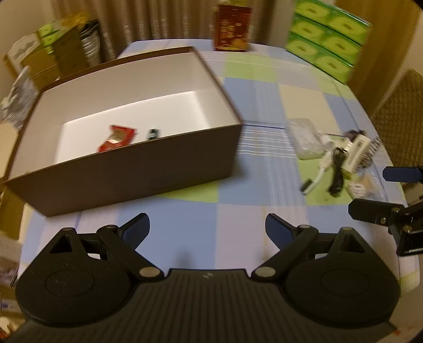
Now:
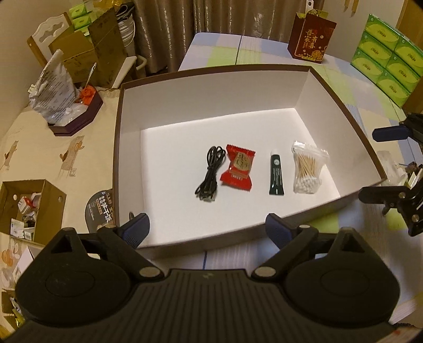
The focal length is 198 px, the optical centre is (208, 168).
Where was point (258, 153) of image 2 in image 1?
[142, 131]
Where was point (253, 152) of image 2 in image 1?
[134, 129]
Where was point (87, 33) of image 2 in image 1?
[51, 51]
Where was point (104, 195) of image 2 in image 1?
hidden
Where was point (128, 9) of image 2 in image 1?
[91, 26]
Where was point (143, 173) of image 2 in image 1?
[56, 155]
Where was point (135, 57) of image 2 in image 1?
hidden
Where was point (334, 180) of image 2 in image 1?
hidden
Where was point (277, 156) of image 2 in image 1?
[156, 130]
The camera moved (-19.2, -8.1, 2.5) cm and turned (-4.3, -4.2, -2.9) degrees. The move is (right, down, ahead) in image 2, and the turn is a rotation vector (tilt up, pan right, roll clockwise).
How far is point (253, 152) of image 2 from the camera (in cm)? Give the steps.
Match in image 1: (134, 129)
Lens distortion: too large to triangulate
Depth ≈ 34.0 cm
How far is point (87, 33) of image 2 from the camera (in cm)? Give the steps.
Match in image 1: (51, 51)
Lens distortion: too large to triangulate
Depth ≈ 67.6 cm
